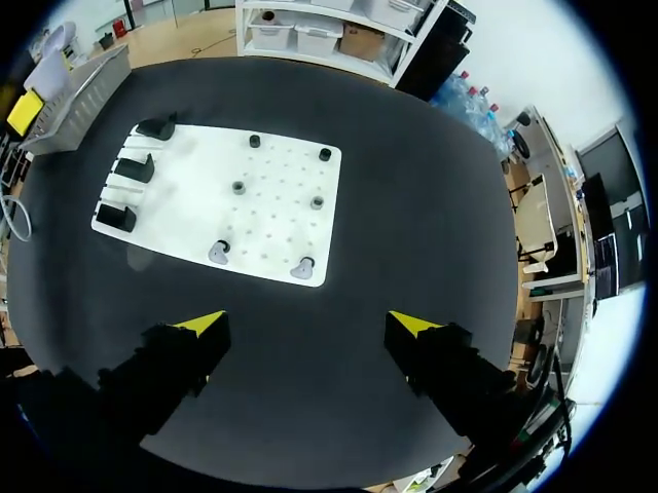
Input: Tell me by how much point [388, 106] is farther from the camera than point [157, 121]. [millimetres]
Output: 108 millimeters
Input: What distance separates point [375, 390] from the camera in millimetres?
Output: 193 millimeters
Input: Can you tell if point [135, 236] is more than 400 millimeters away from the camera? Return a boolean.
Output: false
